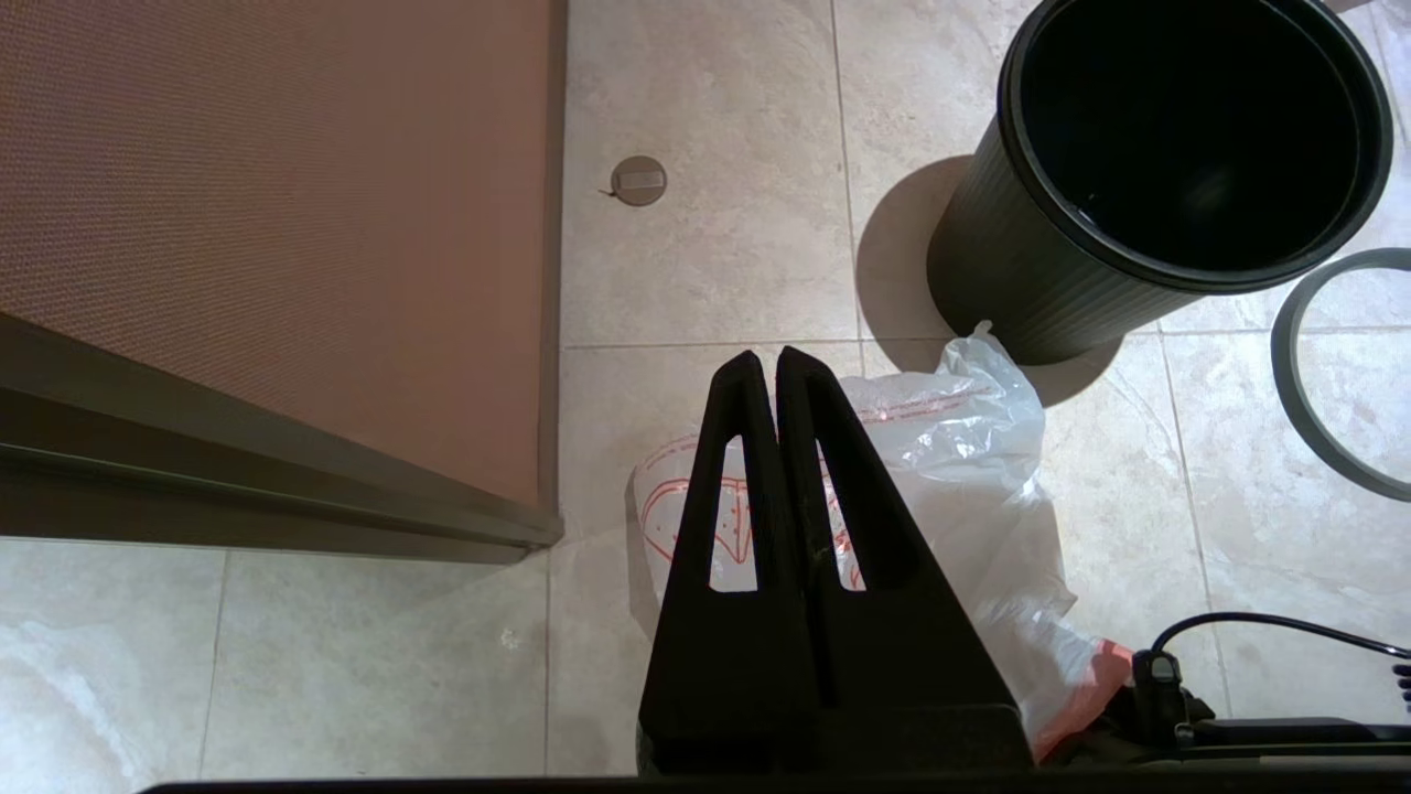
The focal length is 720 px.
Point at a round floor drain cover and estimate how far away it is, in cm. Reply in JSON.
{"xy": [639, 174], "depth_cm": 74.9}
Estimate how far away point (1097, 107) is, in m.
0.619
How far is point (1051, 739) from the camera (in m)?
0.471
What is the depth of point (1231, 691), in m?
0.628
